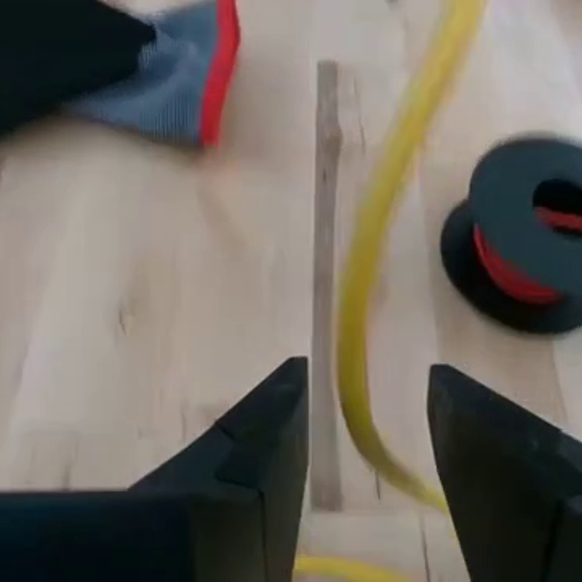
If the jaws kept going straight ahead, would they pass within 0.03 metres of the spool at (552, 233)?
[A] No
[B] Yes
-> A
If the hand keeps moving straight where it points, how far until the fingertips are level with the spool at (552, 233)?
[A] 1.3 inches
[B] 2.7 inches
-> B
